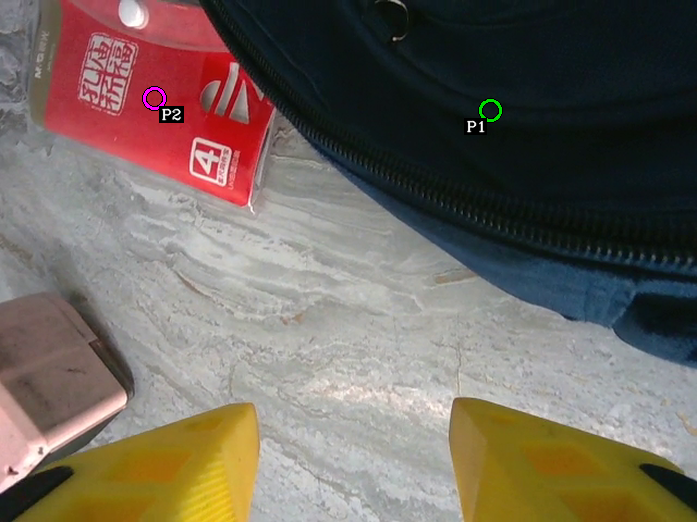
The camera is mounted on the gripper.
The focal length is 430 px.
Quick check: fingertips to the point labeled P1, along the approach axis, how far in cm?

The forward offset of the point labeled P1 from the gripper's fingertips along the gripper's axis is 9.1 cm.

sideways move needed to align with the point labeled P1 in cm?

The side-to-side move that centers the gripper on the point labeled P1 is 4.9 cm to the right.

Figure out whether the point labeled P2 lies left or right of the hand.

Relative to my fingers, the point labeled P2 is on my left.

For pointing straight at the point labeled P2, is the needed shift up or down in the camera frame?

Seen from the hand camera, aiming at the point labeled P2 calls for a shift up.

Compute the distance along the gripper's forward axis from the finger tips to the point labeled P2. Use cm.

The gripper's remaining advance to be level with the point labeled P2 is 15.1 cm.

